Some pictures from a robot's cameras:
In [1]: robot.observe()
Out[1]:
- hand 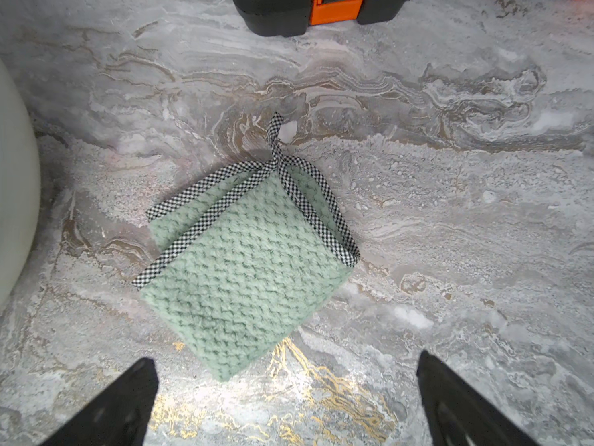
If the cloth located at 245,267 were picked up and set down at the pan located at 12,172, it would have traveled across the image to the left.
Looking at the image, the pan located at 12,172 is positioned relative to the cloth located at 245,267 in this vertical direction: up.
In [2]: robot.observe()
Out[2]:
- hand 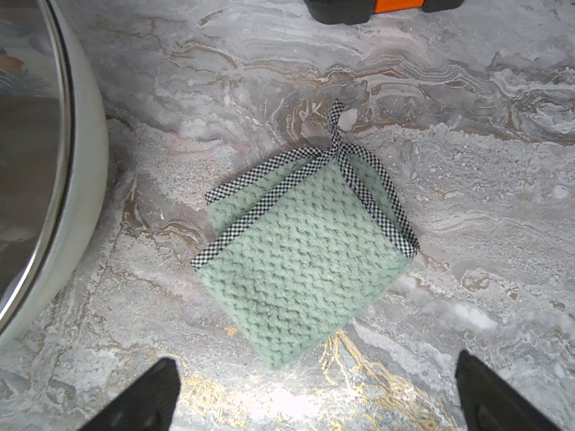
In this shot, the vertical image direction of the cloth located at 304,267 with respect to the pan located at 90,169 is down.
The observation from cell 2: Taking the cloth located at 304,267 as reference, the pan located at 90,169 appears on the left side in the photo.
